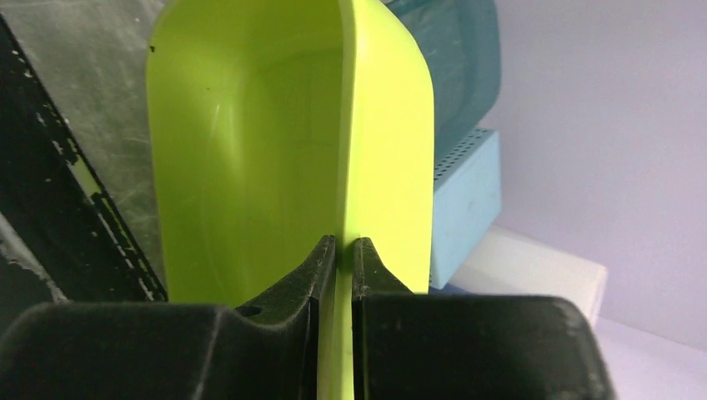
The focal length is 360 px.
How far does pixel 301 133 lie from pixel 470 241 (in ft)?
1.688

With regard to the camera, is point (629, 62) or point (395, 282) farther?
point (629, 62)

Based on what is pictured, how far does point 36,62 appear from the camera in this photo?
0.840ft

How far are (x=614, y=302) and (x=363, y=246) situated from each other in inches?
36.94

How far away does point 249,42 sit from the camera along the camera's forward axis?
0.798 ft

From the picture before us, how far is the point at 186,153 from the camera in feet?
0.891

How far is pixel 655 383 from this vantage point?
70.2 cm

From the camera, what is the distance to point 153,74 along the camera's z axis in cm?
23.9

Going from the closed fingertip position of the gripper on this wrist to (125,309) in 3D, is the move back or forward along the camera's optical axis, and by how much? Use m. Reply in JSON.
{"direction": "back", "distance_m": 0.116}

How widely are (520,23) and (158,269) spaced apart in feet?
2.352

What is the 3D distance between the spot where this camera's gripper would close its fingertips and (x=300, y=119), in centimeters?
14.0

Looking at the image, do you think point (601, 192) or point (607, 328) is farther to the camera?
point (607, 328)

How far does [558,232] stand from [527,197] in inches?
4.14

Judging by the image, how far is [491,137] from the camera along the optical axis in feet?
2.219

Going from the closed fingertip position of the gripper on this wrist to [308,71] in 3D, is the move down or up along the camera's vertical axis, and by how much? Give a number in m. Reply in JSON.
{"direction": "up", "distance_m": 0.105}

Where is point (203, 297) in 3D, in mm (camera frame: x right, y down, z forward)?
(-125, 79, 289)

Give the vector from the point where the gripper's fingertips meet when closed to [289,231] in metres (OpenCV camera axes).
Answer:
(-0.048, 0.006, 0.125)

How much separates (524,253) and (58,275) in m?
0.733

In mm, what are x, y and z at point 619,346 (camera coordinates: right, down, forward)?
(566, 324, 782)

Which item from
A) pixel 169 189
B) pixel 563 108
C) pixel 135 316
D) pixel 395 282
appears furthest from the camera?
pixel 563 108

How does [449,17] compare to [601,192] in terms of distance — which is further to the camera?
[601,192]

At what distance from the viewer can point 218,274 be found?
295 mm

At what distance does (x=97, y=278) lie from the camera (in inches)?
12.11

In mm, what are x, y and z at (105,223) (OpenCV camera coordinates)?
(-217, 22, 306)

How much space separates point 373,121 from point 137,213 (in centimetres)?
27.6

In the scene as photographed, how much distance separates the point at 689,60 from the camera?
554 mm

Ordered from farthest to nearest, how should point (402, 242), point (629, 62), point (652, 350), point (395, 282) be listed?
1. point (652, 350)
2. point (629, 62)
3. point (402, 242)
4. point (395, 282)
